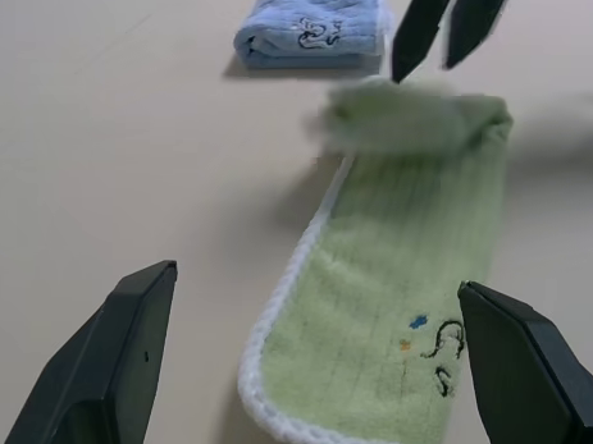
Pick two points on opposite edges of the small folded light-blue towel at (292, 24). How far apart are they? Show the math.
Real size ≈ 13.0 cm
Opposite edges: (243, 22), (385, 28)
Apparent size = √((385 − 243)² + (28 − 22)²) = 142 px
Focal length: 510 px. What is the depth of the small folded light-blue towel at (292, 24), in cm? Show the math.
Depth = focal length × real size ÷ apparent size = 510 × 13.0 ÷ 142 = 46.7 cm
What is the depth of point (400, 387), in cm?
25.3
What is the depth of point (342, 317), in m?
0.292
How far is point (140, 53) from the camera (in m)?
0.534
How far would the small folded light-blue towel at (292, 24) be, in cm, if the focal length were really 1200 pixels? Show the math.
Depth = focal length × real size ÷ apparent size = 1200 × 13.0 ÷ 142 = 109.9 cm
